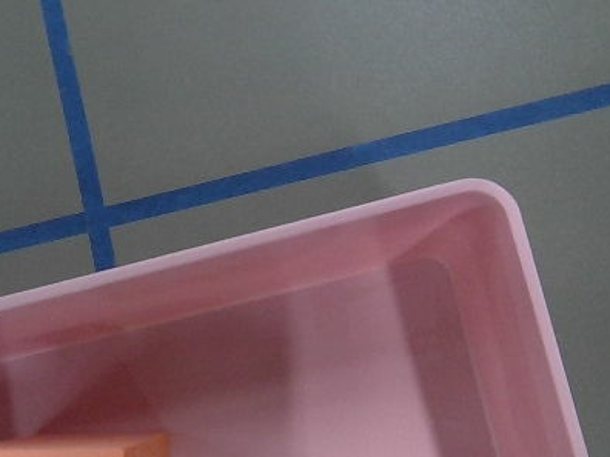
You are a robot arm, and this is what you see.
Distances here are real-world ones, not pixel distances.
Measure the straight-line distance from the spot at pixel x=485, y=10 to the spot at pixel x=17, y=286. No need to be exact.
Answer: Straight line: 0.25 m.
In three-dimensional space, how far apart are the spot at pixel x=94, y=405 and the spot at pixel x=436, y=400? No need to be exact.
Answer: Roughly 0.15 m.
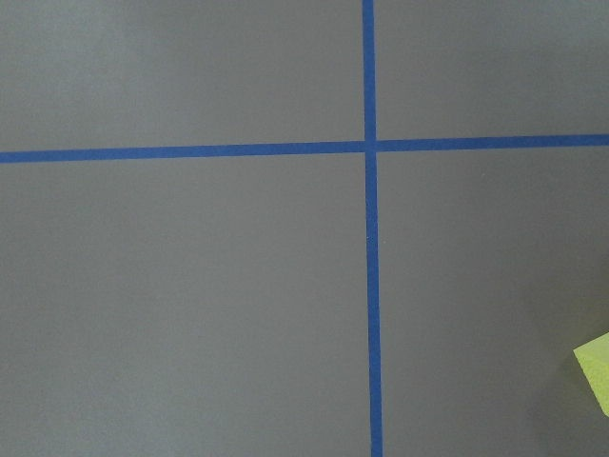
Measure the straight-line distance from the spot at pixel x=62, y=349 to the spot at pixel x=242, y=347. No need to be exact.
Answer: Straight line: 0.16 m.
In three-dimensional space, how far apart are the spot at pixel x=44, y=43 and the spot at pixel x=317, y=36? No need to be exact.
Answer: Roughly 0.25 m.
